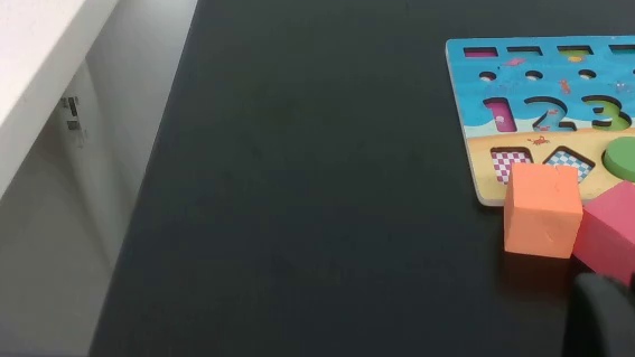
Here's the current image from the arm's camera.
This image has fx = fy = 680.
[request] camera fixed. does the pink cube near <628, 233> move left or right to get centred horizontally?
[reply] left
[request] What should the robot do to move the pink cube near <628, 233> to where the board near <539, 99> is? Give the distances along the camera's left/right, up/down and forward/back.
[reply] 0.007m to the left, then 0.064m up, then 0.112m forward
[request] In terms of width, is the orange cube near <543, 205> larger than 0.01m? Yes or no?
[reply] yes
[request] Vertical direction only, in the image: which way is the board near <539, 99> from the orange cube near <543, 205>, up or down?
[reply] up
